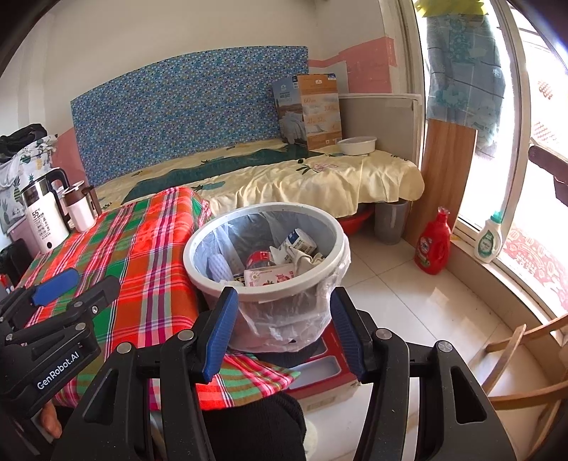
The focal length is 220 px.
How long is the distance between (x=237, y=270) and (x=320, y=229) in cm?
18.4

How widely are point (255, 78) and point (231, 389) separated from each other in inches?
70.12

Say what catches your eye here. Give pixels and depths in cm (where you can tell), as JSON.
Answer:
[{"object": "red detergent bottle", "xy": [432, 244], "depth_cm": 81.8}, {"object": "white bottle", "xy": [491, 237]}, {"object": "wooden chair", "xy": [501, 366]}, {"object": "bin", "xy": [266, 209], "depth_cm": 42.5}, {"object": "red box", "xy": [329, 376], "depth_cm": 36.4}]

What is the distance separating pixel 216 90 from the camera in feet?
4.206

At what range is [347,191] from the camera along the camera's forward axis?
801 millimetres

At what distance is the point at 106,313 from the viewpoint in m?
0.202

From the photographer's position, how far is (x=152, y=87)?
1.094m

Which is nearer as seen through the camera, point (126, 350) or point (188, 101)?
point (126, 350)

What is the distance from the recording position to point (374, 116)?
3.433 feet

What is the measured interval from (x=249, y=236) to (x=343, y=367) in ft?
1.092

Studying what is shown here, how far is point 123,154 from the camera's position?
125.1 cm

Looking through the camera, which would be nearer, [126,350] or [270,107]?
[126,350]

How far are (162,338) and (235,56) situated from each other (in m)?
1.781

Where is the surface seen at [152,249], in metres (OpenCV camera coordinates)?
(-0.219, 0.019, 0.324)

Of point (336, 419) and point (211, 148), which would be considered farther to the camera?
point (211, 148)

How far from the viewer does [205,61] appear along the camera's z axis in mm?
1131

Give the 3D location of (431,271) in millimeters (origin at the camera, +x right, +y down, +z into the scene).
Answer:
(708, 155, 853)

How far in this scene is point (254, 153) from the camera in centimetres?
133.4
